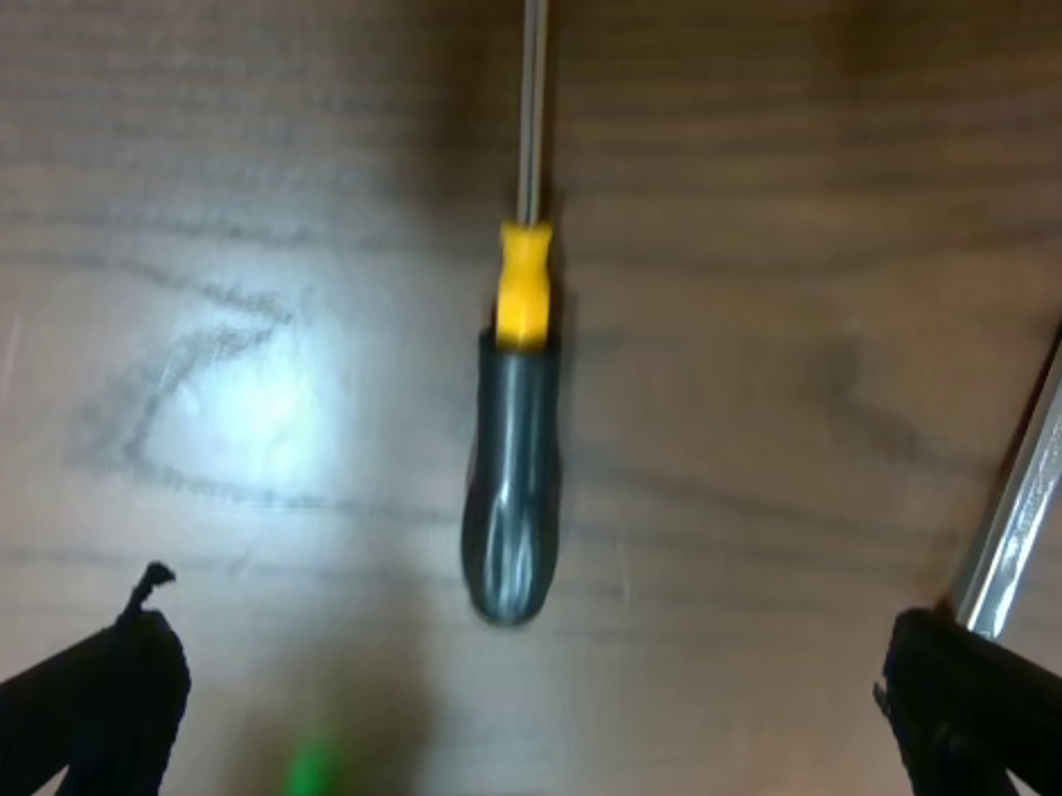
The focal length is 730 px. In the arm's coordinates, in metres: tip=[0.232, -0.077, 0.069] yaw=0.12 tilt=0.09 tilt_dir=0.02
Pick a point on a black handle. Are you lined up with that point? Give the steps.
Black handle: pixel (512, 508)
Going straight down, the gripper lands at: (500, 429)
Offset right in the image ≈ 0.002 m
Offset up in the image ≈ -0.019 m
Image right, in the arm's axes = (cos(yaw), sin(yaw)) = (cos(0.12), sin(0.12)) = (0.993, 0.120)
Image up, in the arm's axes = (-sin(yaw), cos(yaw)) = (-0.120, 0.993)
Move = offset right * image right + offset up * image up = 0.002 * (0.993, 0.120) + (-0.019) * (-0.120, 0.993) = (0.004, -0.019) m
New position = tip + move = (0.232, -0.077) + (0.004, -0.019) = (0.236, -0.096) m
Distance to move = sqrt(0.004^2 + (-0.019)^2) = 0.019 m
Lined up (within 0.02 m)? 0.019 < 0.02, so yes
